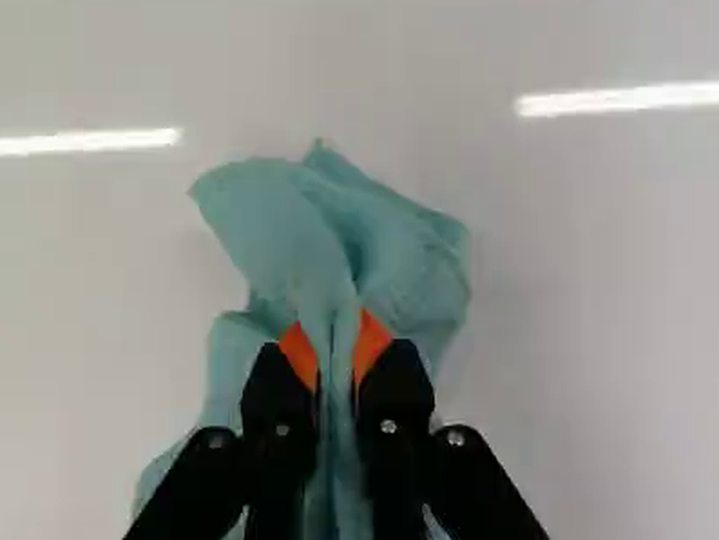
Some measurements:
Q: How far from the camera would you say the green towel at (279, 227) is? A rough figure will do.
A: 16 centimeters
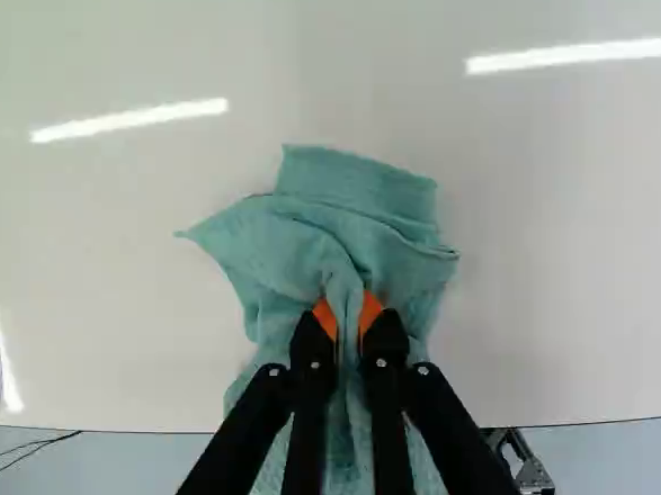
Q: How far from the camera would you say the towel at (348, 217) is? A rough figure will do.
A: 18 centimeters
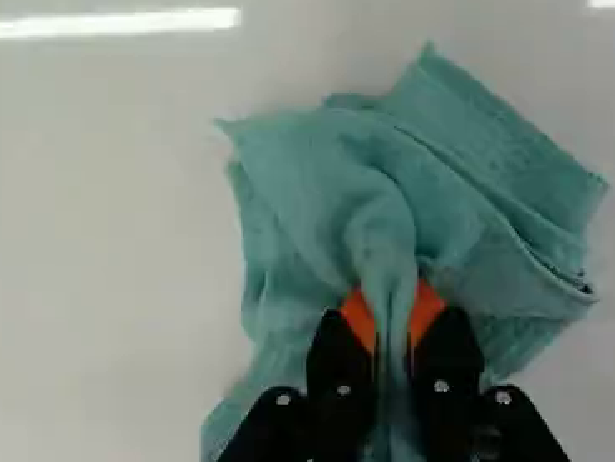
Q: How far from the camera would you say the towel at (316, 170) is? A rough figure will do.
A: 18 centimeters
